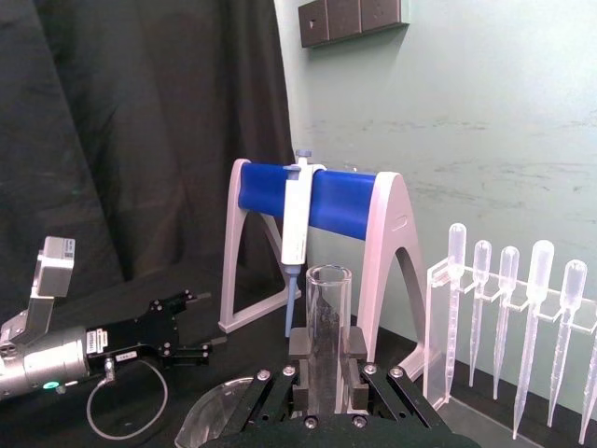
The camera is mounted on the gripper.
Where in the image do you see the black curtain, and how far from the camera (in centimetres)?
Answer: [141, 113], 77 centimeters
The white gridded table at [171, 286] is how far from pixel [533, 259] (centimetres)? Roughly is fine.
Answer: Not found.
